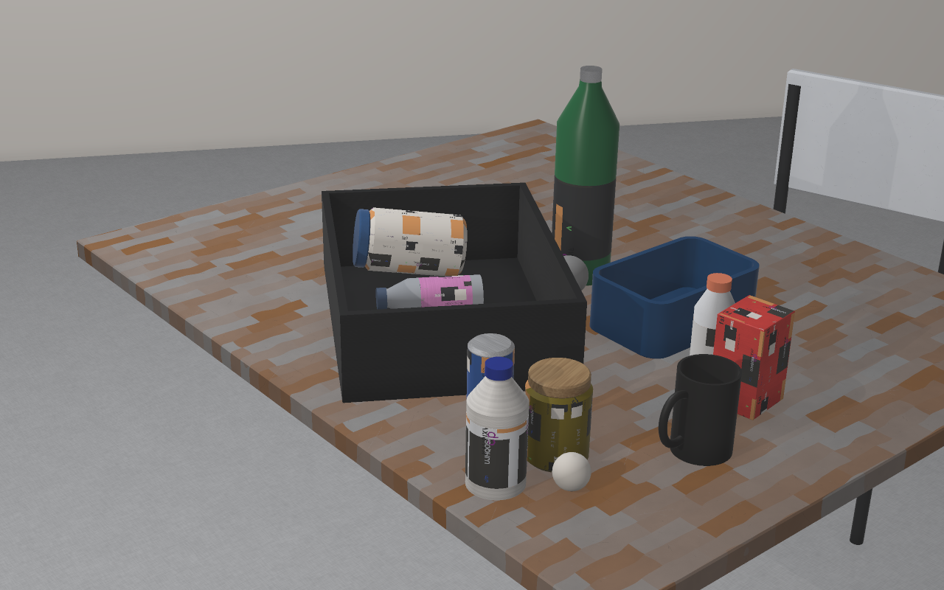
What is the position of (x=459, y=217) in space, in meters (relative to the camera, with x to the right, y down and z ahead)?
(-0.018, -0.106, 1.868)

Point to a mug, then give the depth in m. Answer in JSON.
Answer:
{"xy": [703, 410], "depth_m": 1.519}

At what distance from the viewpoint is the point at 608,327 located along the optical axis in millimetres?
1819

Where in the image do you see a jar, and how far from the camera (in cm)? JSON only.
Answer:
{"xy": [409, 242], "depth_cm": 183.2}

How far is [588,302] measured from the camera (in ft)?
6.306

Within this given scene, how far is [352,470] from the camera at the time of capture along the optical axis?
3.043 m

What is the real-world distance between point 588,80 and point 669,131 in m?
3.352

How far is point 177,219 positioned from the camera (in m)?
2.168

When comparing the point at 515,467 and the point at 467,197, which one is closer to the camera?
the point at 515,467

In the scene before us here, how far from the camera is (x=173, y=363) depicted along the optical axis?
3474mm

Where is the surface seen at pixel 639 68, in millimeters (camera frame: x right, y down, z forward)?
(631, -853, 5117)

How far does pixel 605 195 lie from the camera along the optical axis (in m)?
1.919

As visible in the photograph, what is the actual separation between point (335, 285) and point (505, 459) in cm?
36.2

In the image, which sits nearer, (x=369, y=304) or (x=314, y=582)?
(x=369, y=304)

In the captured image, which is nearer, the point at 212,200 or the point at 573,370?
the point at 573,370

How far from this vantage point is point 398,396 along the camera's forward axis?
1.671m

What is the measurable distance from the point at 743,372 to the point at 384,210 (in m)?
0.539

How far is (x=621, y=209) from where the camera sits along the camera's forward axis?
2234 millimetres

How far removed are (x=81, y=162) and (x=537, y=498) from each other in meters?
3.636
